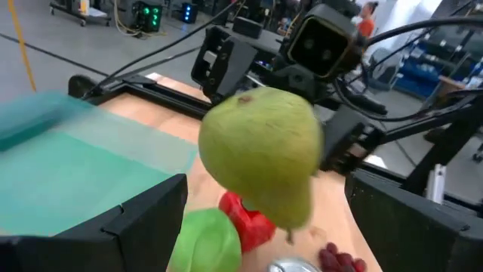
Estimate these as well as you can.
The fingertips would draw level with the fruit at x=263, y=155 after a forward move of 0.018 metres.
